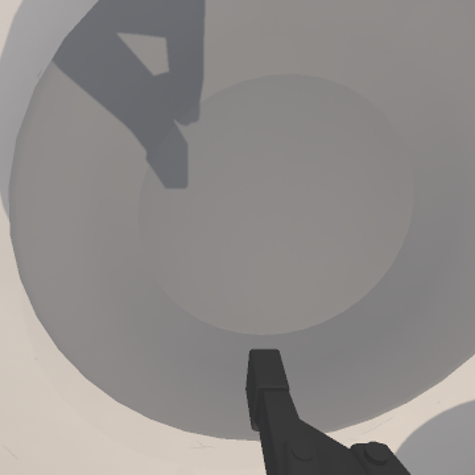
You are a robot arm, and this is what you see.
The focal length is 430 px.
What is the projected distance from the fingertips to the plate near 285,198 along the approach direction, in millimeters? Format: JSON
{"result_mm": 59}
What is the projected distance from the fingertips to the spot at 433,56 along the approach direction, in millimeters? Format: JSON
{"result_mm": 53}
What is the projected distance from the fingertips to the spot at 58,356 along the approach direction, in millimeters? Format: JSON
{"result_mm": 56}
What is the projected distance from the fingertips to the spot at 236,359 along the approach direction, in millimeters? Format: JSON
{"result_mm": 51}
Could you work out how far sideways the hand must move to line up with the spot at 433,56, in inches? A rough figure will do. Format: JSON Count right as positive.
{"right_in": 4}
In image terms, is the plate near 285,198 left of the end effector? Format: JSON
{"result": false}
